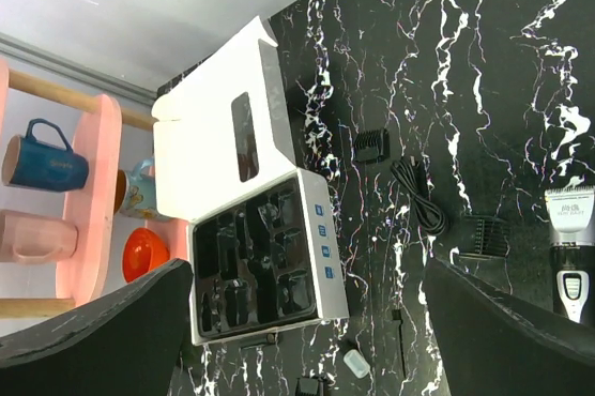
**What lateral offset separates the clipper near (x=575, y=248) from the gripper's fingertips, in m?**
right 0.24

**Distance from the jaw tips to the clipper near (x=575, y=248) along the approach axis, in m?**
0.13

